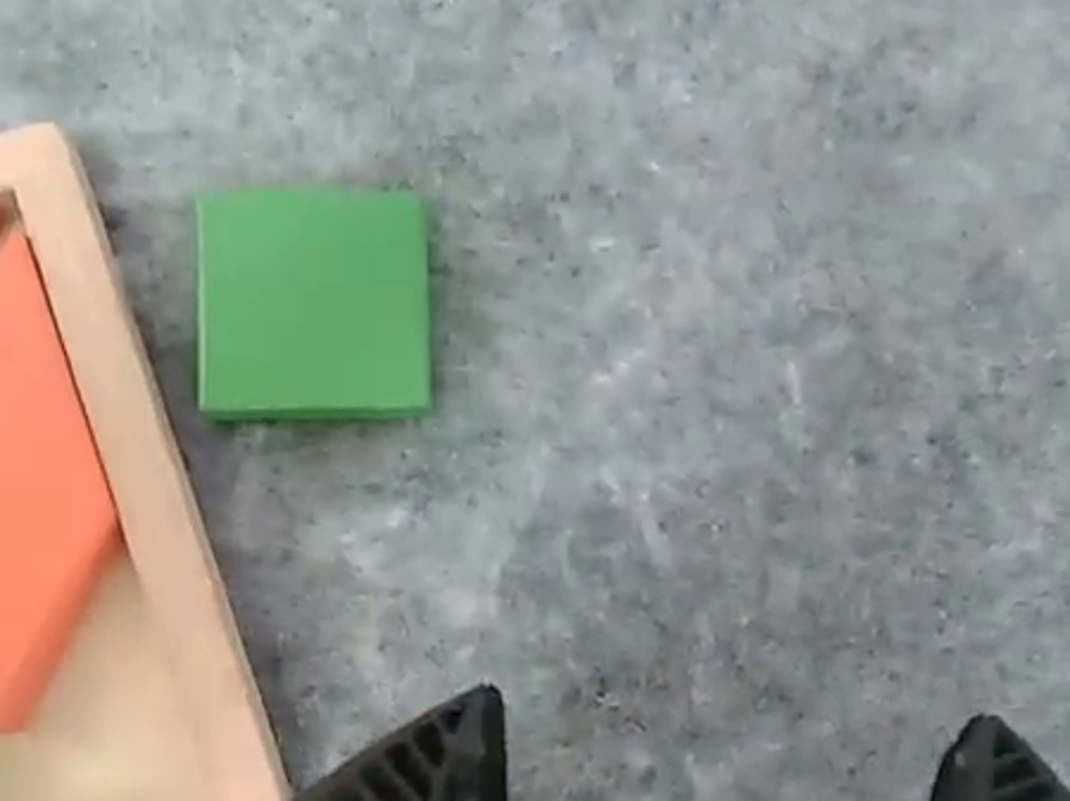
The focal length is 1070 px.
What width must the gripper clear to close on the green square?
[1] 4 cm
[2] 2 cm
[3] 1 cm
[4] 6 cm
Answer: 1
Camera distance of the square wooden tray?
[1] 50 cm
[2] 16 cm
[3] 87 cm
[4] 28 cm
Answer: 2
